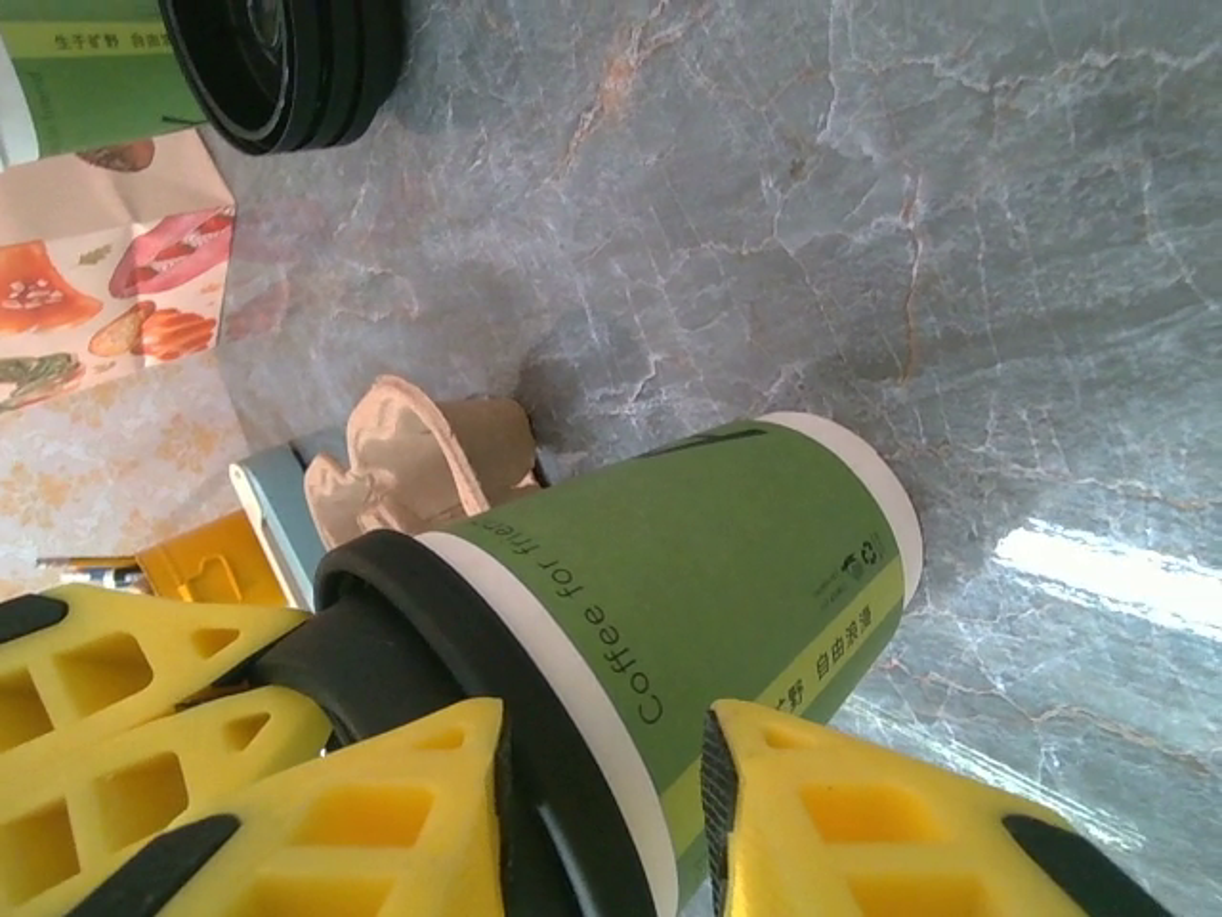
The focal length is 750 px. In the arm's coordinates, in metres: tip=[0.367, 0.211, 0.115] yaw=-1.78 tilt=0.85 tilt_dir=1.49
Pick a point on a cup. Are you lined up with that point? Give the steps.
Cup: pixel (745, 554)
Going straight down, the gripper lands at: (987, 455)
Offset right in the image ≈ -0.014 m
Offset up in the image ≈ -0.003 m
Image right, in the arm's axes = (cos(yaw), sin(yaw)) = (cos(-1.78), sin(-1.78)) = (-0.208, -0.978)
Image up, in the arm's axes = (-sin(yaw), cos(yaw)) = (0.978, -0.208)
Move = offset right × image right + offset up × image up = -0.014 × (-0.208, -0.978) + (-0.003) × (0.978, -0.208) = (0.000, 0.014) m
Goal = tip + move = (0.367, 0.211) + (0.000, 0.014) = (0.367, 0.225) m
Distance to move = √(0.000² + 0.014²) = 0.014 m
Lined up (within 0.02 m)? 0.014 < 0.02, so yes
